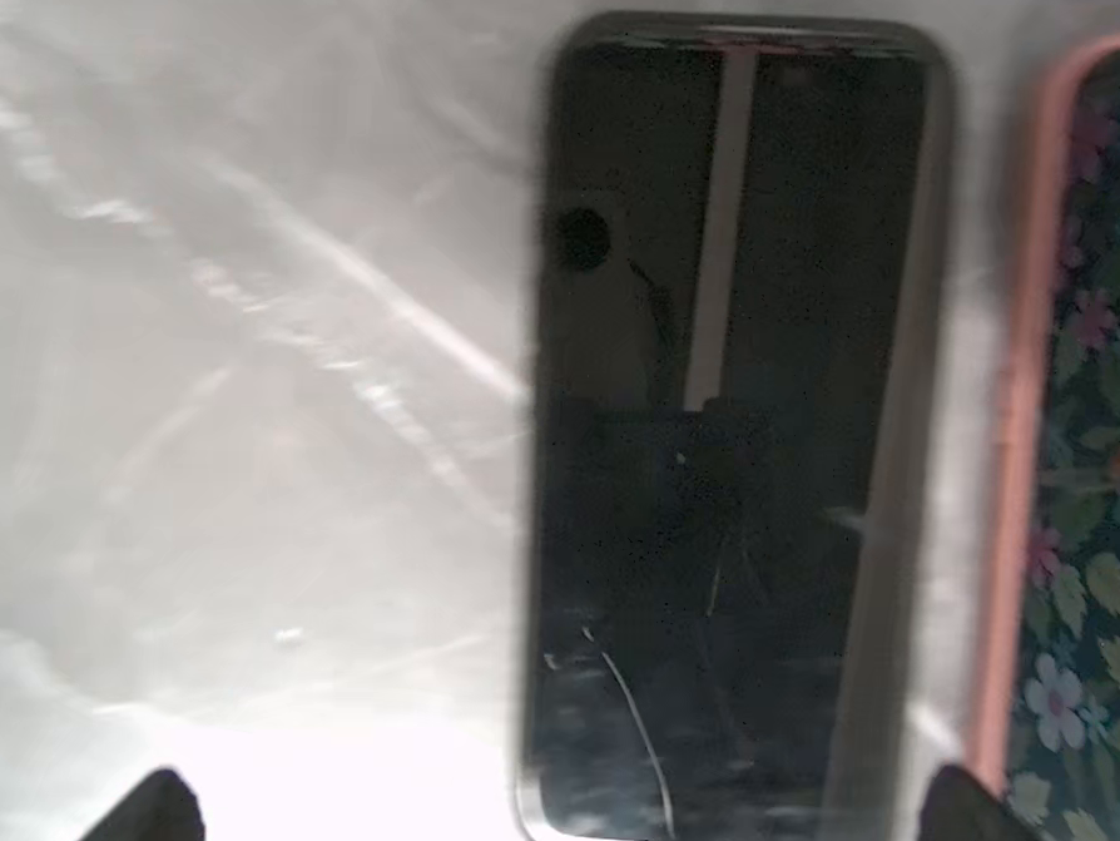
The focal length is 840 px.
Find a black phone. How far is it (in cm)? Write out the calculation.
Location: (729, 439)
Edges: (531, 432), (927, 458)
Apparent size = √((927 − 531)² + (458 − 432)²) = 397 px
True size ≈ 7.2 cm
Distance = focal length × true size / apparent size = 840 × 7.2 / 397 = 15.2 cm
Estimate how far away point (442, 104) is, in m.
0.164
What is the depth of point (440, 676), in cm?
17.1
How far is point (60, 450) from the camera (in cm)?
16.9
